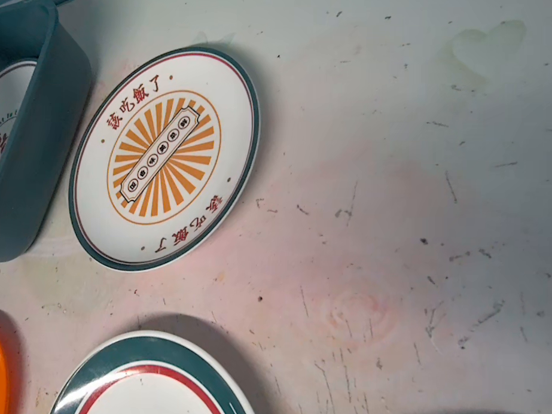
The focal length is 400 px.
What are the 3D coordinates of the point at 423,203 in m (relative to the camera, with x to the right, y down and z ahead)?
(0.077, 0.000, 0.254)

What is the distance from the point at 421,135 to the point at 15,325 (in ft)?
1.165

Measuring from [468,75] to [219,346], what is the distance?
8.22 inches

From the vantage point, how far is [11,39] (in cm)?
42.3

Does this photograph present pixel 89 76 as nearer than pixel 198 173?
No

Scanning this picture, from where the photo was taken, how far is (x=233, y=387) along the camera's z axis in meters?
0.228

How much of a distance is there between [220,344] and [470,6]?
0.244m

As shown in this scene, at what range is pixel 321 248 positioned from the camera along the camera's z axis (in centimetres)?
26.2

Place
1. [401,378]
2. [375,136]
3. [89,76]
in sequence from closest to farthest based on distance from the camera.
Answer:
[401,378]
[375,136]
[89,76]

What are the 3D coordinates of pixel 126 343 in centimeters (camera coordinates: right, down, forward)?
(-10.4, 9.0, 26.2)

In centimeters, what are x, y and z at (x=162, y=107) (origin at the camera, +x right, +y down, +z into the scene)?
(-9.9, -8.0, 34.8)

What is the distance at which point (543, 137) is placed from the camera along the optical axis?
0.249 meters

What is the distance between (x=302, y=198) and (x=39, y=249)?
256 mm

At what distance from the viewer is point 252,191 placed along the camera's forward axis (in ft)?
0.964

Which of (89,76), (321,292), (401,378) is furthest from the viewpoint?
(89,76)

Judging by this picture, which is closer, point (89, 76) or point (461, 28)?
point (461, 28)

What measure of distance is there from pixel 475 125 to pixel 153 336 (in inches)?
8.70

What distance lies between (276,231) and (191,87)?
0.145 m

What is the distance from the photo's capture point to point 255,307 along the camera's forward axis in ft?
0.859

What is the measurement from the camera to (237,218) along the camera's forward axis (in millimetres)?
291

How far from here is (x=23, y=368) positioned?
30.5cm

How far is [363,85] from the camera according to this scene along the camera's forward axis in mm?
295
